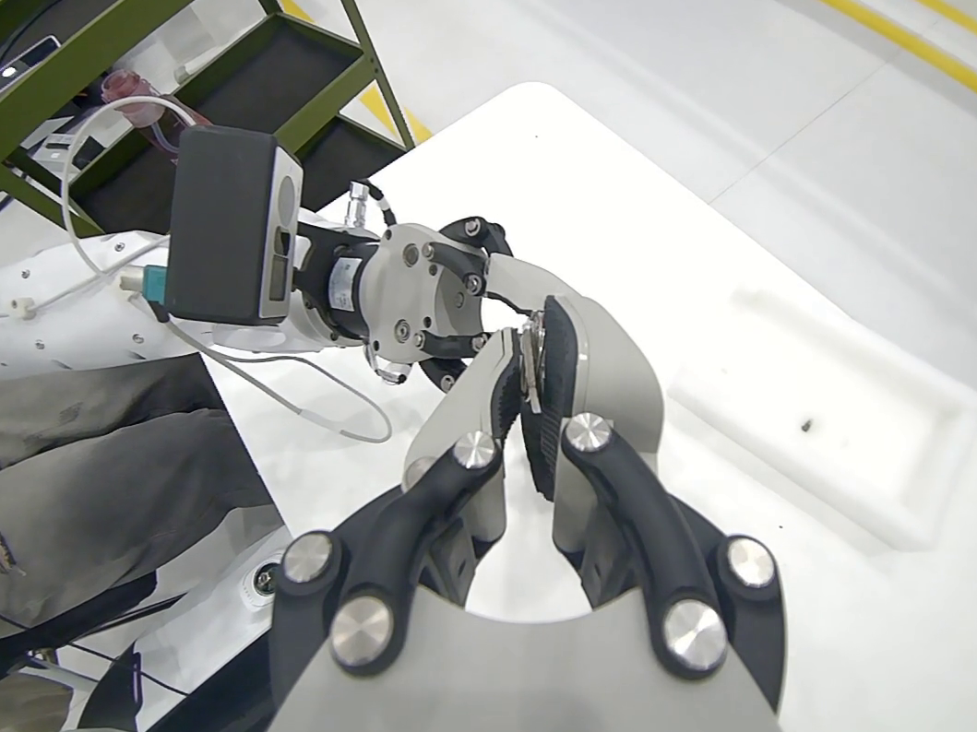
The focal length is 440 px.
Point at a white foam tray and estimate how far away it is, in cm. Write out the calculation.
Pixel: (858, 430)
Opposite edges: (713, 337), (954, 481)
Apparent size = sqrt((954 - 713)^2 + (481 - 337)^2) = 281 px
Physical size ≈ 25.0 cm
Distance from the camera = focal length * physical size / apparent size = 440 * 25.0 / 281 = 39.1 cm
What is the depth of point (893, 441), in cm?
40.7
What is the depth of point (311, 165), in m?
1.245
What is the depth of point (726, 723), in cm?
4.9
